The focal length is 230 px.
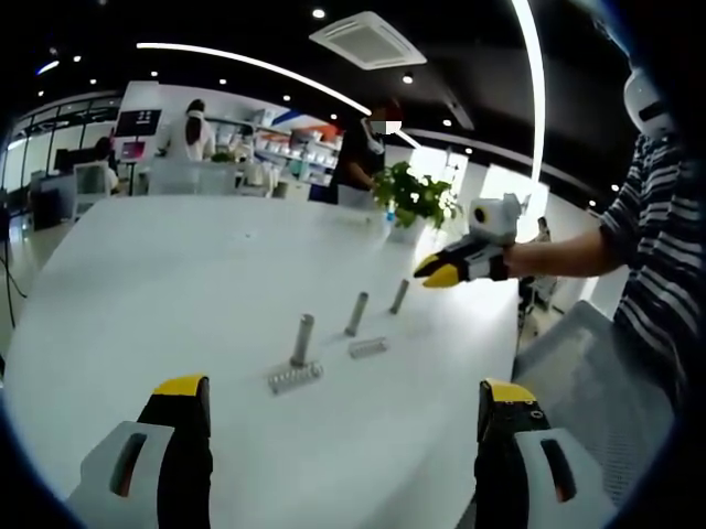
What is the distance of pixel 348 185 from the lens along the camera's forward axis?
150.3cm

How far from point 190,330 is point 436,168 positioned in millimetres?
5590

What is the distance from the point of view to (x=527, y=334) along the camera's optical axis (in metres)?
2.17

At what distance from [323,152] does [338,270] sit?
15.610ft

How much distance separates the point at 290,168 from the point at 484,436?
185.49 inches

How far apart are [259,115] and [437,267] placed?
522.3cm

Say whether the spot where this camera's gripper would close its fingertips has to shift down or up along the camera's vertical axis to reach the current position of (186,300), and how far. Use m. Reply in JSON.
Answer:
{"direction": "up", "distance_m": 0.025}

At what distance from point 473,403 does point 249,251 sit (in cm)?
45.7

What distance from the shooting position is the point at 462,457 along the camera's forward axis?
0.474ft

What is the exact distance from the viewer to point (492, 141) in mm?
3427

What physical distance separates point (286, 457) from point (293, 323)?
0.17 m

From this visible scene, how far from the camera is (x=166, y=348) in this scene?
0.17 m

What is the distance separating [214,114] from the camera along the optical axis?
10.726ft

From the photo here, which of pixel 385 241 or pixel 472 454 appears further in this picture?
pixel 385 241

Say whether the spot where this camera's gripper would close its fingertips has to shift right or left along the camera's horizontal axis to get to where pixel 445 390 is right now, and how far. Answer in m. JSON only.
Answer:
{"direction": "right", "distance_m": 0.106}

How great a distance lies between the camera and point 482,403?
8.7cm

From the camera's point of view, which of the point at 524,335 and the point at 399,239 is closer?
the point at 399,239

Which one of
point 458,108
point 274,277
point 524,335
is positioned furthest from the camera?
point 458,108

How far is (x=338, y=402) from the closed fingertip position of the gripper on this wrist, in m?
0.09

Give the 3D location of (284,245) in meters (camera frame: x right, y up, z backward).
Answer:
(-0.154, 0.067, -0.528)

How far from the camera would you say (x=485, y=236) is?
1.007ft

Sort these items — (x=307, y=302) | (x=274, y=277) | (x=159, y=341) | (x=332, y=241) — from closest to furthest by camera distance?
(x=159, y=341), (x=307, y=302), (x=274, y=277), (x=332, y=241)

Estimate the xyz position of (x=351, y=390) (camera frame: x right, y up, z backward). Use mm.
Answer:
(1, -113, -206)

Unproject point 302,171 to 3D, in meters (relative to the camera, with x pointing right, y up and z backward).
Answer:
(-0.912, 1.979, -4.130)

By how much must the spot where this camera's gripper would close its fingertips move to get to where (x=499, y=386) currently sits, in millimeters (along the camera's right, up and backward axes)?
(68, 4, 29)

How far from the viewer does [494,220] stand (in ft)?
0.91

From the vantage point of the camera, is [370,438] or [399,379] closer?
[370,438]
